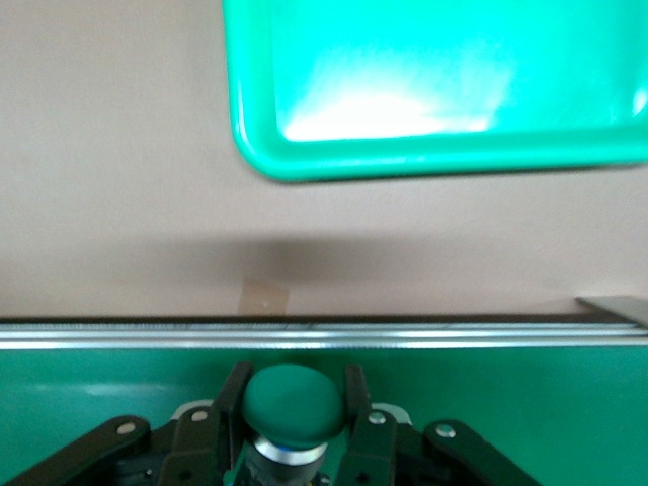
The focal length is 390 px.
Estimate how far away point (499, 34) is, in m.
0.217
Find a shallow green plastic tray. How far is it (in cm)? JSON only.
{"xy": [349, 88], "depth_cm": 22.4}
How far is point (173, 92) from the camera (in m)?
0.228
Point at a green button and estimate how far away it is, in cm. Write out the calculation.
Position in the image: (294, 407)
Edges: (245, 395), (343, 417)
Apparent span = √((343 − 245)² + (417 − 395)²) = 100 px
Real span ≈ 3.3 cm
Depth = focal length × real span / apparent span = 390 × 3.3 / 100 = 12.9 cm
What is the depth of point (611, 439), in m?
0.173
